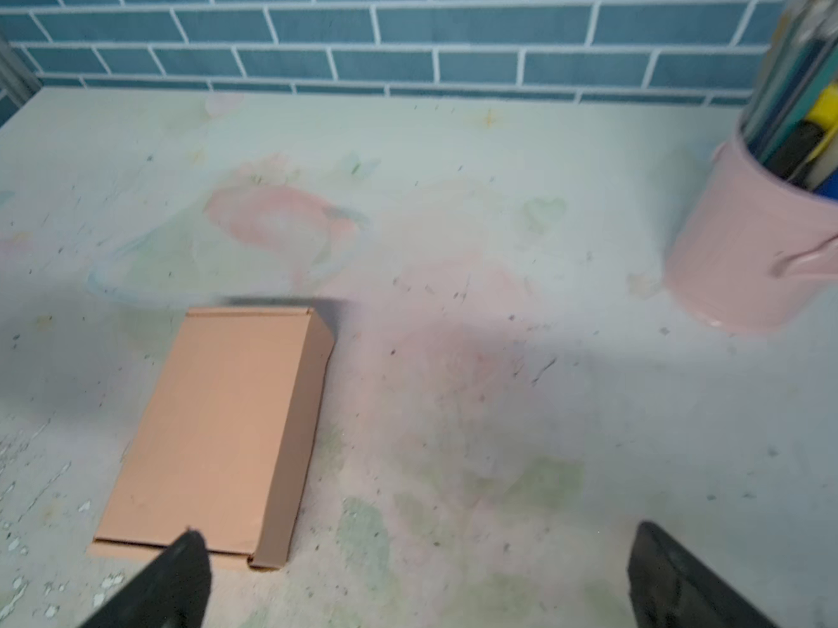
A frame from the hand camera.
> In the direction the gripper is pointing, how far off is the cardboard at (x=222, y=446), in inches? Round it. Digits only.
6
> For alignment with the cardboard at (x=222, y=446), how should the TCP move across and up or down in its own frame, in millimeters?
left 116 / down 106
